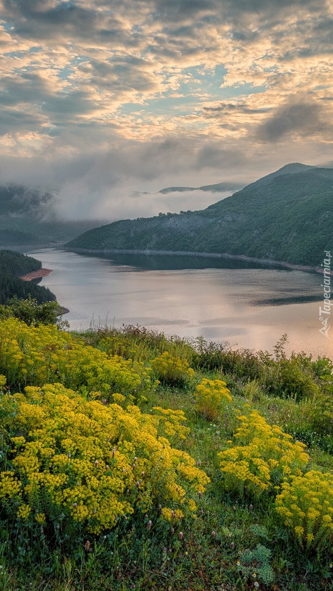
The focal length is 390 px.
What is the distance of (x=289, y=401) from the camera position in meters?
9.39

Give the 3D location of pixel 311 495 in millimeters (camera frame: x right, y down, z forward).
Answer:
(1419, 1954, 3764)

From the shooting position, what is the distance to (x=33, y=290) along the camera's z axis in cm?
6631

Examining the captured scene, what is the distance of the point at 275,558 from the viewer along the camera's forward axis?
359 centimetres

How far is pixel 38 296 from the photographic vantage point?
62281mm

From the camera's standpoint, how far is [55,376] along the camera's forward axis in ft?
19.3

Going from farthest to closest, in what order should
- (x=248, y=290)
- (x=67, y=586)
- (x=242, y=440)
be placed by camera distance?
(x=248, y=290) → (x=242, y=440) → (x=67, y=586)

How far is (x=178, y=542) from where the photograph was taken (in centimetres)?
339

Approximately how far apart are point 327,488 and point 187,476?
1.40 metres

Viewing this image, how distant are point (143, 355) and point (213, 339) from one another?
2694cm

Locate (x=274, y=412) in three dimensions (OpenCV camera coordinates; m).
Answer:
(2.25, 2.44, 8.02)

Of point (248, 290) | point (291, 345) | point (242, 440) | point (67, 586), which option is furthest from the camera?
point (248, 290)

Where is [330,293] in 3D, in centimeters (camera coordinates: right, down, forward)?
(2988, -45, 7025)

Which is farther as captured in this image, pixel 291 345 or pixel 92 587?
pixel 291 345

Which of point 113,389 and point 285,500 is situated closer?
point 285,500

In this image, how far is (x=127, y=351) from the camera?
9828mm

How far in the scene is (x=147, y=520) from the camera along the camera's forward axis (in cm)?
340

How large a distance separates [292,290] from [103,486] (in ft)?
233

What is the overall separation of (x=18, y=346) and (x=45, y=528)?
3.75 m

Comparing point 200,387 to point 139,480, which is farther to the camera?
point 200,387

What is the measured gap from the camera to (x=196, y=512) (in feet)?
12.7

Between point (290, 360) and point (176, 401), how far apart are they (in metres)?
7.46

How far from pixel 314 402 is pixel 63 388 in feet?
21.4
